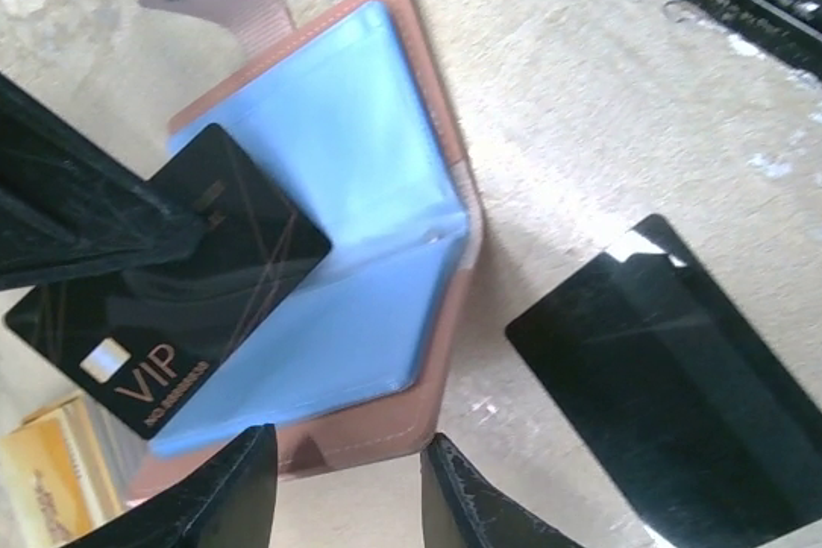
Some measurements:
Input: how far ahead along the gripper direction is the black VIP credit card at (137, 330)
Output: 5.1 centimetres
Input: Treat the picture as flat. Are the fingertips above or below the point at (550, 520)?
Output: above
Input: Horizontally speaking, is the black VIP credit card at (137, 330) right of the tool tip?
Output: no
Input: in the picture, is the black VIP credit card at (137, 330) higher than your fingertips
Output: yes
